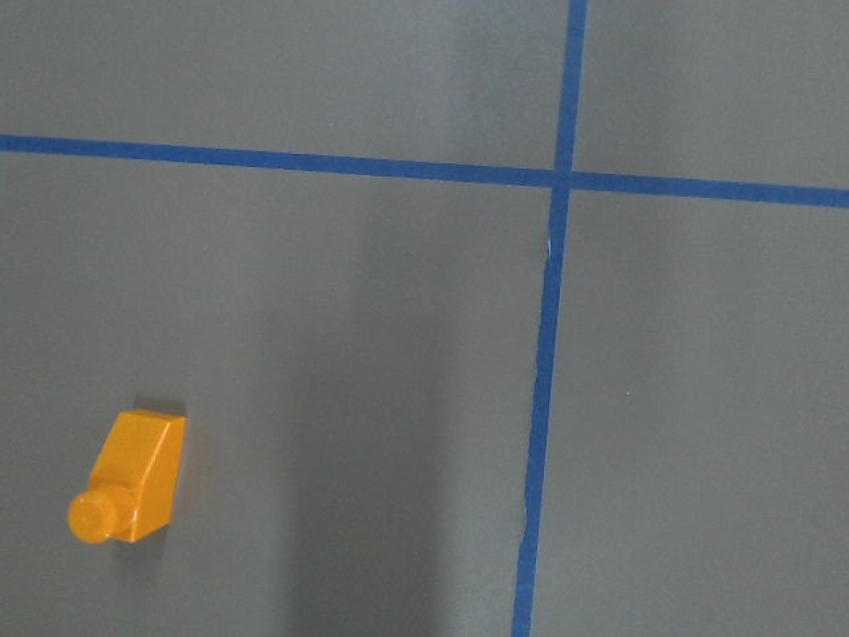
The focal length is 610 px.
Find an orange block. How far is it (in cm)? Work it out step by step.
Pixel: (125, 504)
Edges: (115, 538), (136, 411)
Apparent span = √((136 - 115)² + (538 - 411)²) = 129 px
Actual span ≈ 6.8 cm
Distance from the camera = focal length · actual span / apparent span = 610 · 6.8 / 129 = 32.2 cm
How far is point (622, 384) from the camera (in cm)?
34.3
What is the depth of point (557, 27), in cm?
35.3
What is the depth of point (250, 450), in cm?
36.0
